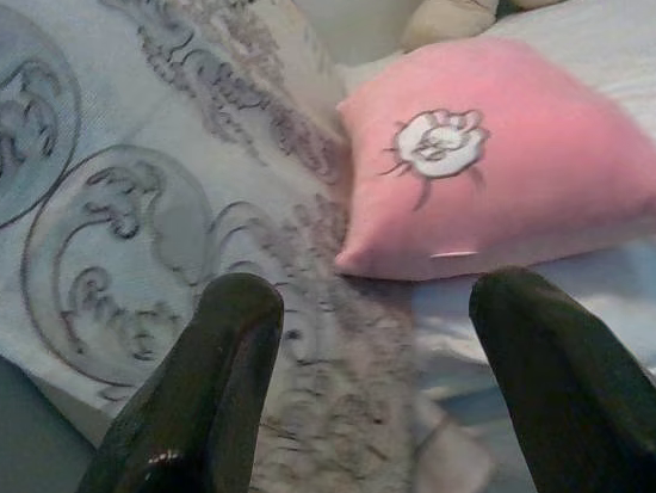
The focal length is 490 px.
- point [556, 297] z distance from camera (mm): 84
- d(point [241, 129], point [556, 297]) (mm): 302
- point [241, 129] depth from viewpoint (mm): 353
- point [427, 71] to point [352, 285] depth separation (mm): 133
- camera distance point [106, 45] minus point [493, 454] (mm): -144
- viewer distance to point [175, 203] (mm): 247
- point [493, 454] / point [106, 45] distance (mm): 400
